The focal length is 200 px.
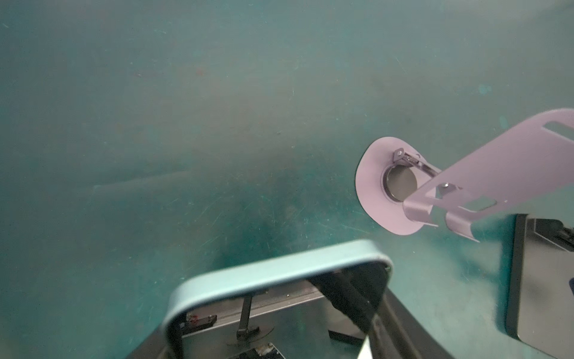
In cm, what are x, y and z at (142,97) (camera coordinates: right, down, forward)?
(-11.4, -5.6, 16.3)

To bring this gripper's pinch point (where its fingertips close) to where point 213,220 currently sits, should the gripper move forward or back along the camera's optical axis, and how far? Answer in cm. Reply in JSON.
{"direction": "forward", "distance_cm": 6.2}

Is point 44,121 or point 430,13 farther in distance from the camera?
point 430,13

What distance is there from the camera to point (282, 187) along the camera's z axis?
17.2 centimetres

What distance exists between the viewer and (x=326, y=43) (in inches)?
8.27

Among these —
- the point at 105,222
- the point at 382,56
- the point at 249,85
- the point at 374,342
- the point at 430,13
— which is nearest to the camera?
the point at 374,342

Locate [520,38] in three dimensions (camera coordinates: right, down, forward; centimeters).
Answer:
(32.7, -17.2, 27.9)

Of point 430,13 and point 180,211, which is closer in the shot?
point 180,211

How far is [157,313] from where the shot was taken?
0.138 metres

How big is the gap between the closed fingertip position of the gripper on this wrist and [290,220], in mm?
75

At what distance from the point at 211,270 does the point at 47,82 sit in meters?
0.180

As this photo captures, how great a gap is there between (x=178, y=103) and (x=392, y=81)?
0.214 m

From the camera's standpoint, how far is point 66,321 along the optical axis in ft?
0.419

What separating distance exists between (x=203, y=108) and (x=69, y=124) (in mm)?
95

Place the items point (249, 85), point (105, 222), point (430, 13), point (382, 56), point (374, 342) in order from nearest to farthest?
point (374, 342) → point (105, 222) → point (249, 85) → point (382, 56) → point (430, 13)

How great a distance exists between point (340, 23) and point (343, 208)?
18.6cm

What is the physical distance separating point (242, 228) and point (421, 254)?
0.165m

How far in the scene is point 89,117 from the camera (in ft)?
0.499

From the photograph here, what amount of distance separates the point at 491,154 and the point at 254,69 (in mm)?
177

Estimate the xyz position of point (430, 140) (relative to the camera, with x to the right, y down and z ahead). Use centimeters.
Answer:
(15.5, -3.1, 21.3)

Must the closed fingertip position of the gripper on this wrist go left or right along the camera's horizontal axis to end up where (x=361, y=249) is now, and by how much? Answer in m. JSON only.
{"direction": "right", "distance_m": 0.024}

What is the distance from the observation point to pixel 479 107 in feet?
0.778

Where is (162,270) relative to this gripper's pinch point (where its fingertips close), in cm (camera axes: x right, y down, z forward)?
(-8.5, 1.5, 4.9)

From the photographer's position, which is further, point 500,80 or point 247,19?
point 500,80

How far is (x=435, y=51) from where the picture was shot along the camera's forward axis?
240 millimetres

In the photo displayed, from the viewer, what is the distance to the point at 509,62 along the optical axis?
26.4 cm

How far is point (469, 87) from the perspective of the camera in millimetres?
241
